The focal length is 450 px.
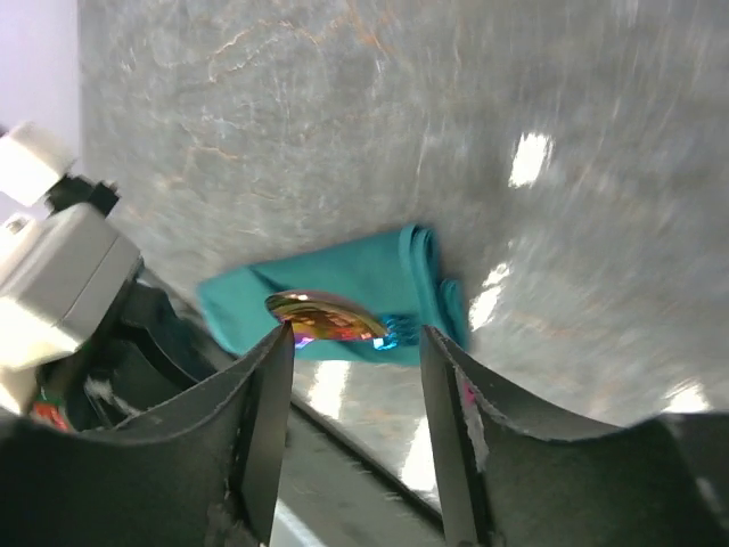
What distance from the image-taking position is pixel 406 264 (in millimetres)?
281

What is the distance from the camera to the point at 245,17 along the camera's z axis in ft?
1.197

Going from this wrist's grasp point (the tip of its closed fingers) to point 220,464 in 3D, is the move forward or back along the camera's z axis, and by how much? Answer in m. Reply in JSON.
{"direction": "back", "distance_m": 0.078}

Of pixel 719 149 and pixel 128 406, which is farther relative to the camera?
pixel 719 149

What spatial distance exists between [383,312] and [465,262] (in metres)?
0.067

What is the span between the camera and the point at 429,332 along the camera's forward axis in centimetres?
13.8

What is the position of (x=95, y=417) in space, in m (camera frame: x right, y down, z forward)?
(-0.104, 0.055, 0.171)

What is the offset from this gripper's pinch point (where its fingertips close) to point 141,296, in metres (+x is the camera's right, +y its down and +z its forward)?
(-0.090, -0.012, 0.035)

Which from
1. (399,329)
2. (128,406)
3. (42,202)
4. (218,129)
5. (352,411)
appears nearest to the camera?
(42,202)

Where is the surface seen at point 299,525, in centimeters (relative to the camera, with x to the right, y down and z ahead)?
(-6.4, 25.3, 44.5)

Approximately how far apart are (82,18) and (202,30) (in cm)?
26.8

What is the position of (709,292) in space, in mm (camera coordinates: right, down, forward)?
(160, 8, 204)

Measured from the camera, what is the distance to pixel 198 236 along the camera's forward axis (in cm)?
46.9

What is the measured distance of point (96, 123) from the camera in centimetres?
57.7

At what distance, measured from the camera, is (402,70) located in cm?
28.3

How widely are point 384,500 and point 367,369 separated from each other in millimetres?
112

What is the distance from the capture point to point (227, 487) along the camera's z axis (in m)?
0.074

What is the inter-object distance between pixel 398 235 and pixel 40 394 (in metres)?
0.201

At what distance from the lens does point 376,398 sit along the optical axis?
1.143ft

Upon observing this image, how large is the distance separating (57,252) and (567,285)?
232mm

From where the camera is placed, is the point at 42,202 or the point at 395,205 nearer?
the point at 42,202

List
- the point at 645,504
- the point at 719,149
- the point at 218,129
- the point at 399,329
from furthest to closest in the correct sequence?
the point at 218,129 > the point at 399,329 > the point at 719,149 > the point at 645,504

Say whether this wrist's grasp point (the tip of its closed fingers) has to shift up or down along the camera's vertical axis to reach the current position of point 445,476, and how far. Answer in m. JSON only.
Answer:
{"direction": "down", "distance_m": 0.027}

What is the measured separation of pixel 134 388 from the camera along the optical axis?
172 millimetres

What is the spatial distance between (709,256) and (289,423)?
1.155 ft

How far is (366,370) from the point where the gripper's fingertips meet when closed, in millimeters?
209

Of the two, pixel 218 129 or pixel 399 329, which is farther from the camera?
pixel 218 129
